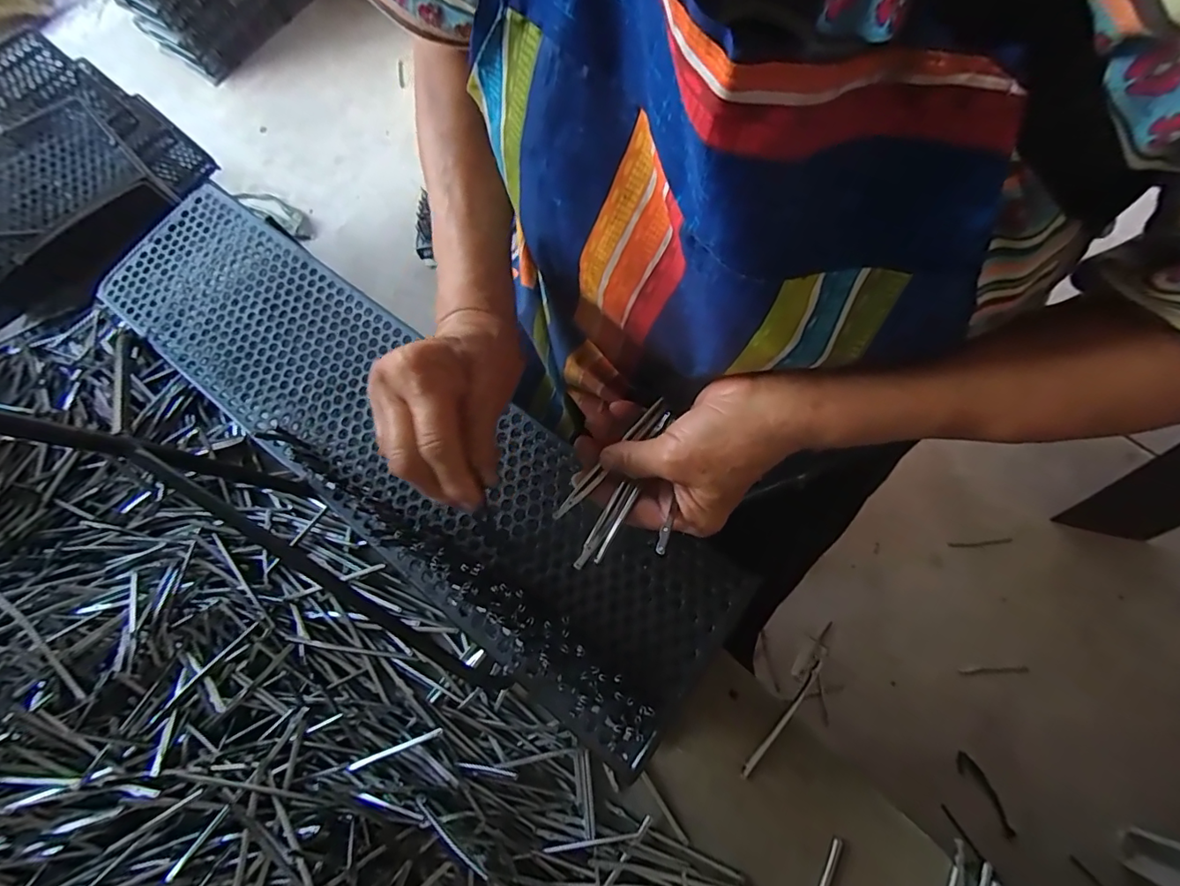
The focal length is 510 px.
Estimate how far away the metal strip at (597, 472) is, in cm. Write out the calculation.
Edges: (554, 513), (664, 412)
True size ≈ 9.5 cm
Size in the image = sqrt((664 - 554)^2 + (513 - 412)^2) = 149 px
Distance = focal length * true size / size in the image = 510 * 9.5 / 149 = 32.5 cm
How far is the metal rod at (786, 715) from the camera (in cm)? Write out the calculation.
Edges: (822, 661), (743, 778)
True size ≈ 10.5 cm
Size in the image = sqrt((822 - 743)^2 + (778 - 661)^2) = 141 px
Distance = focal length * true size / size in the image = 510 * 10.5 / 141 = 38.0 cm
